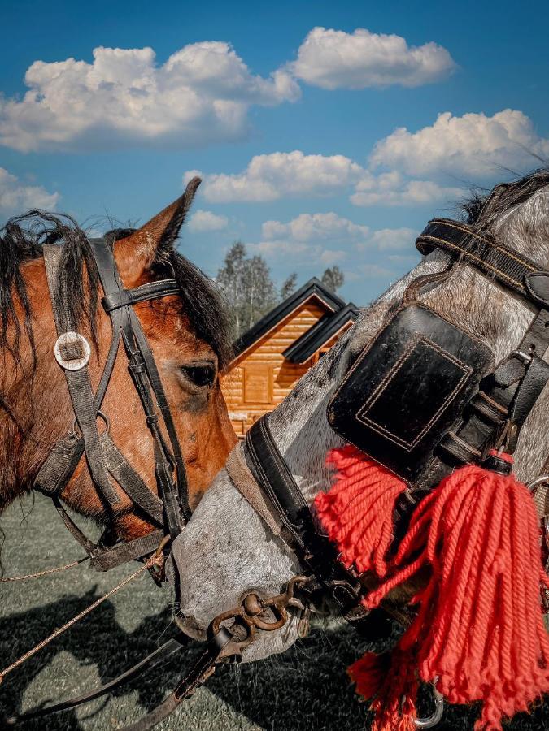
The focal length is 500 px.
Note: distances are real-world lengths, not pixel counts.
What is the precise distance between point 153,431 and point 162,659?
36.4 inches

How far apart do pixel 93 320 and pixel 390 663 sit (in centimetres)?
162

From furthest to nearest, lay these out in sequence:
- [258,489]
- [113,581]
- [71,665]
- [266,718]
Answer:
[113,581] → [71,665] → [266,718] → [258,489]

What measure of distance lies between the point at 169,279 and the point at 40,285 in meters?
0.53

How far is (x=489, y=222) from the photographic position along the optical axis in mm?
1229

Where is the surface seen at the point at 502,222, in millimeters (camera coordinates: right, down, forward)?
(550, -345, 1214)

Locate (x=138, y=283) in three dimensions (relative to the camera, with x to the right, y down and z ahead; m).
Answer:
(-0.60, -0.36, 2.21)

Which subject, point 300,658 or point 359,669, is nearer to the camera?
point 359,669

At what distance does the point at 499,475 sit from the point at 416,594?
1.24 feet

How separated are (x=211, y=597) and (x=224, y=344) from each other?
1.22m

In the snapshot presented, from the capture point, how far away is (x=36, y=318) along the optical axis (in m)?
2.00

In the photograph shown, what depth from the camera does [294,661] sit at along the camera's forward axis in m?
4.34

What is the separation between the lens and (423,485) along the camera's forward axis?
3.77ft

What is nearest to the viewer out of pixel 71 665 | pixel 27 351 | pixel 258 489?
pixel 258 489

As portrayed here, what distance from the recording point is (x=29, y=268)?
6.96 feet

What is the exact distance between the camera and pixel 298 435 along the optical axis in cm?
142

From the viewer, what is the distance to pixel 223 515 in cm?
148

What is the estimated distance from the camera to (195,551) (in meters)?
1.49

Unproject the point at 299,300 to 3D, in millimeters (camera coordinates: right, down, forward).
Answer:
(739, -1895, 14742)

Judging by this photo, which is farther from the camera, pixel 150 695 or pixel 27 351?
pixel 150 695

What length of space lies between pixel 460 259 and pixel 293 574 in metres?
0.95

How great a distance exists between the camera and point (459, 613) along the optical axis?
3.31 ft

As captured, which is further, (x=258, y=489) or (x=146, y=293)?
(x=146, y=293)
